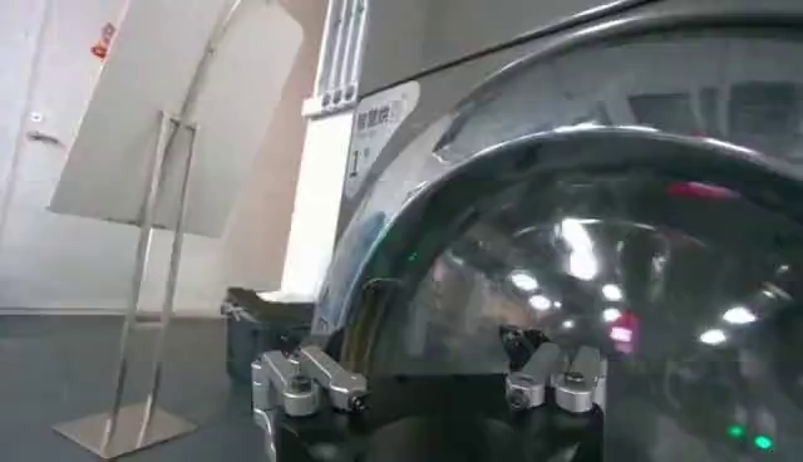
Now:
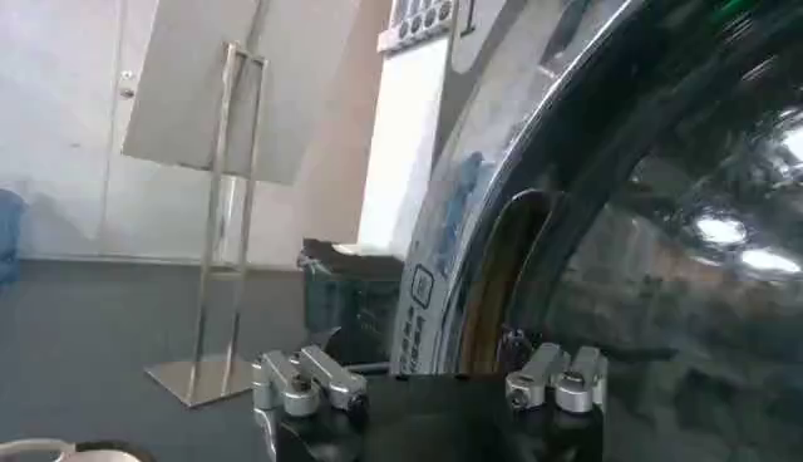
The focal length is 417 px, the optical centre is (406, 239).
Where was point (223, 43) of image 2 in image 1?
[159, 111]
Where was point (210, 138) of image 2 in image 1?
[140, 196]
